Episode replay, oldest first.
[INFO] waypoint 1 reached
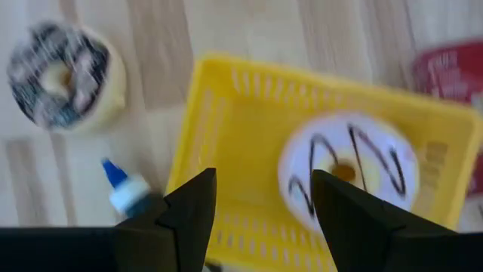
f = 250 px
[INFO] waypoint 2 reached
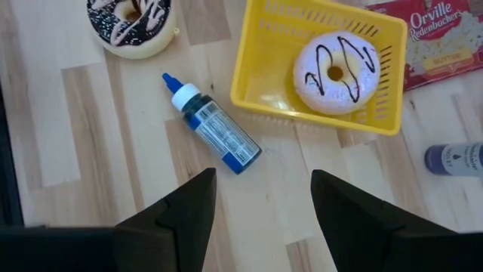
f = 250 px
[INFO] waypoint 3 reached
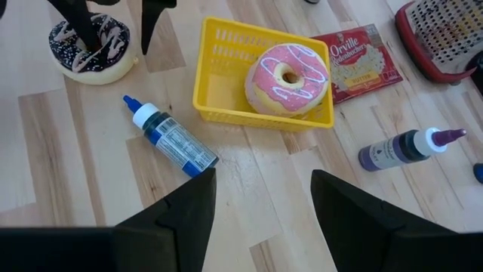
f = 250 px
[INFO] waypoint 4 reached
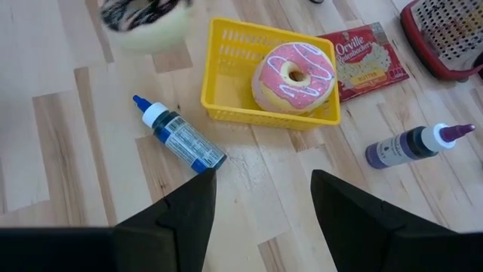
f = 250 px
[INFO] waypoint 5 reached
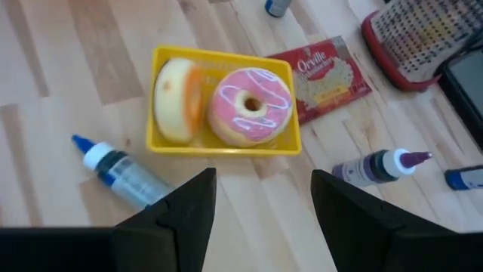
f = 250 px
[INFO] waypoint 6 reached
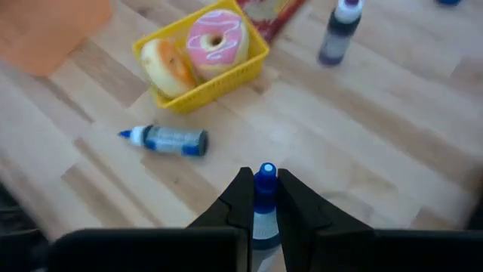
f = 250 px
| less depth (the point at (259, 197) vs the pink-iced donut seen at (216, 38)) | the point at (259, 197) |
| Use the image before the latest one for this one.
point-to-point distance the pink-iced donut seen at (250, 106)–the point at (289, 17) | 22.1 centimeters |
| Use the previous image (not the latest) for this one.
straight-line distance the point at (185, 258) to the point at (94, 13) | 34.6 centimeters |
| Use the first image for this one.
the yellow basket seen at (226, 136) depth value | 18.9 centimeters |
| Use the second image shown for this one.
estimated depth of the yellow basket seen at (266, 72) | 26.9 centimeters |
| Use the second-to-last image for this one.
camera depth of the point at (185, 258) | 6.7 centimeters |
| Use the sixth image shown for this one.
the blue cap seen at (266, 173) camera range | 9.6 centimeters |
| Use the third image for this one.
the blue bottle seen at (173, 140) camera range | 24.3 centimeters |
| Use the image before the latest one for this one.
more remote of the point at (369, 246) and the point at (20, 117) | the point at (20, 117) |
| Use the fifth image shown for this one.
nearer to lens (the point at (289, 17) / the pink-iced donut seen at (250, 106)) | the pink-iced donut seen at (250, 106) |
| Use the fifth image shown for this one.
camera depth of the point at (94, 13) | 30.3 centimeters |
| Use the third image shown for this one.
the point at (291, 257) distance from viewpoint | 27.2 centimeters |
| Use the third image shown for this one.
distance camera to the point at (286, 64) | 26.9 centimeters |
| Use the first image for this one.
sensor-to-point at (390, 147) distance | 13.8 centimeters |
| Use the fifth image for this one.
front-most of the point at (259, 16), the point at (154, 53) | the point at (154, 53) |
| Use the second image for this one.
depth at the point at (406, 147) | 27.9 centimeters |
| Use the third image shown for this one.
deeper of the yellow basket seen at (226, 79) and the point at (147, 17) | the yellow basket seen at (226, 79) |
